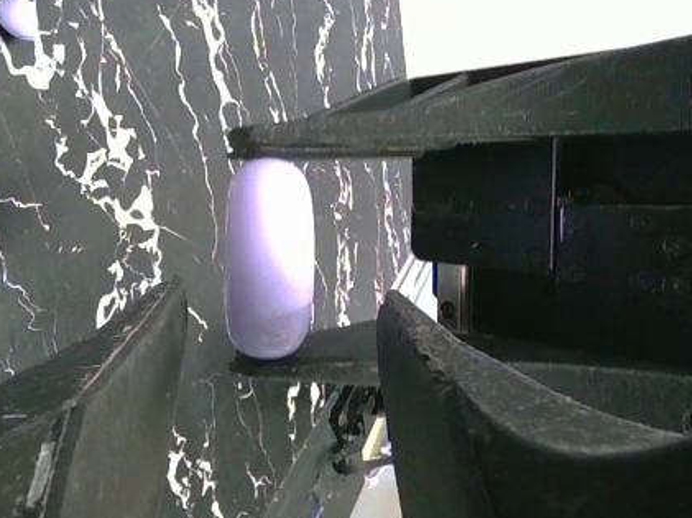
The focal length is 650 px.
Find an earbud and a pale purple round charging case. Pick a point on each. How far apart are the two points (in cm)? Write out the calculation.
Earbud: pixel (13, 12), depth: about 22.4 cm
Pale purple round charging case: pixel (270, 231), depth: about 14.0 cm
Offset across the image: about 11.9 cm
Depth offset = 22.4 - 14.0 = 8.4 cm
Total distance = sqrt(offset across the image^2 + depth offset^2) = sqrt(11.9^2 + 8.4^2) = 14.6 cm
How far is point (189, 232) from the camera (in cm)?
34.3
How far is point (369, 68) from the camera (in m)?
0.60
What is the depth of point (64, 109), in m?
0.26
